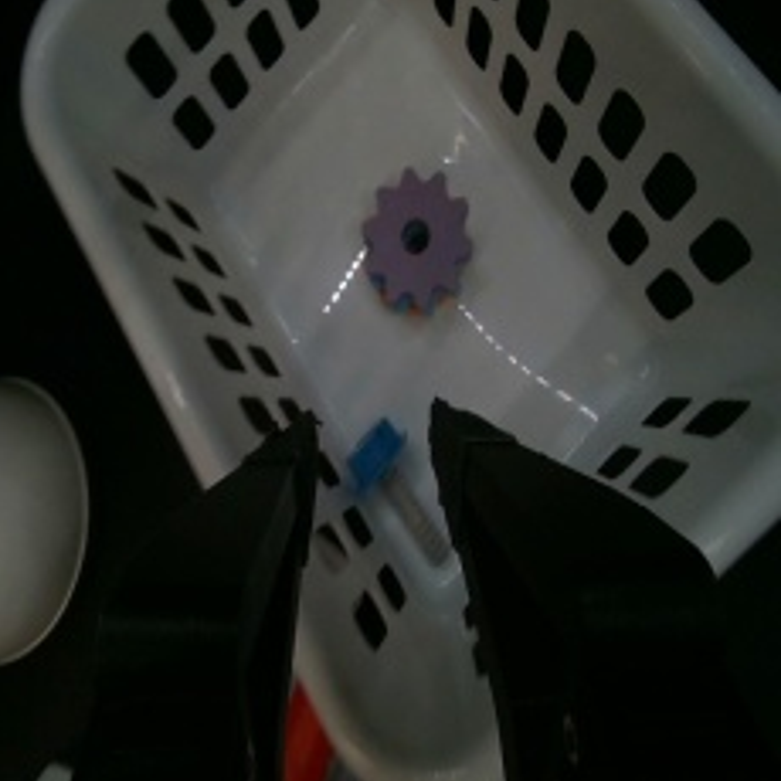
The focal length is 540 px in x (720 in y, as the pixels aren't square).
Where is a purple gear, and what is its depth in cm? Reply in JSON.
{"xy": [415, 242], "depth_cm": 28.6}
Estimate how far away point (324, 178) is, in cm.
30.9
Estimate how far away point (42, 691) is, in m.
0.30
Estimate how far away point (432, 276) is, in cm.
27.3
